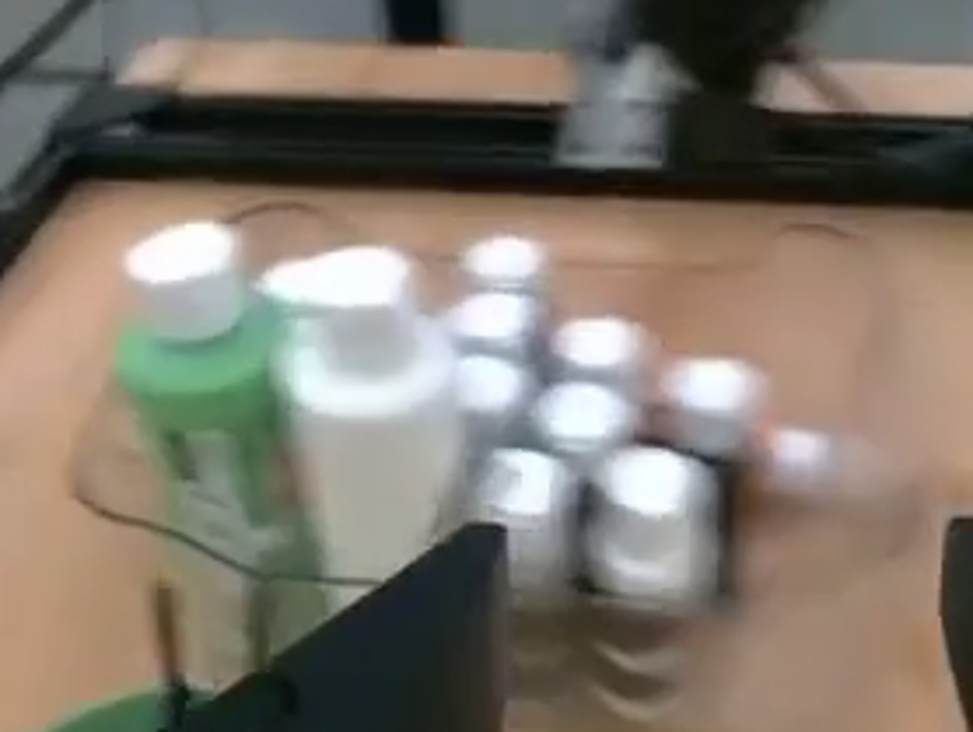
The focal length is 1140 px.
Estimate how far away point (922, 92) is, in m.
0.699
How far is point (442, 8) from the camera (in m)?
1.054
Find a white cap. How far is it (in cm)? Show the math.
Position in the image: (180, 264)
Endpoints: (177, 224), (196, 338)
Size in the image = √((196 - 177)² + (338 - 224)²) = 116 px
Actual size ≈ 3.1 cm
Depth = focal length · actual size / size in the image = 1140 · 3.1 / 116 = 30.5 cm
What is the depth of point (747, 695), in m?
0.395
